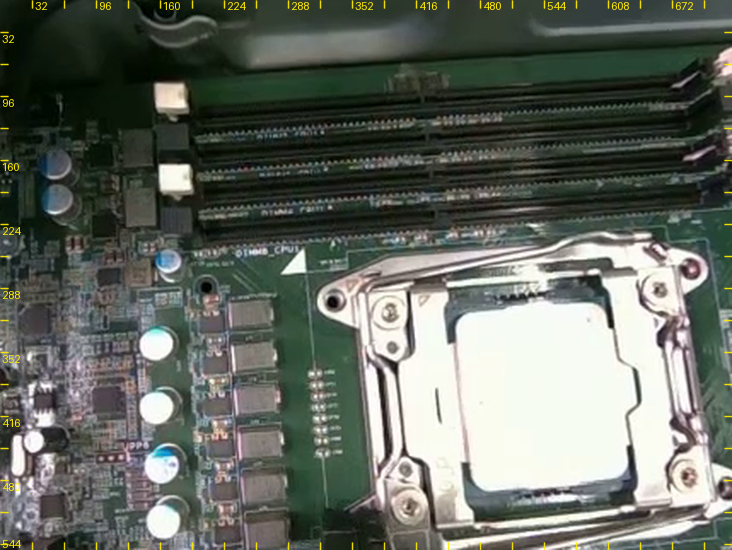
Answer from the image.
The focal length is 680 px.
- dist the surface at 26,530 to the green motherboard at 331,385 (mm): 82
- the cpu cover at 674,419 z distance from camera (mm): 172
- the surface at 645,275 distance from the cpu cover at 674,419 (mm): 36
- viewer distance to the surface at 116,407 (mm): 162
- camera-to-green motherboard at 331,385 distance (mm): 169
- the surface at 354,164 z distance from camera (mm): 177
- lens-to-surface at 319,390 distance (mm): 169
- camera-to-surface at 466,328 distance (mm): 168
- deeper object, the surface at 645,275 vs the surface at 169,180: surface at 645,275
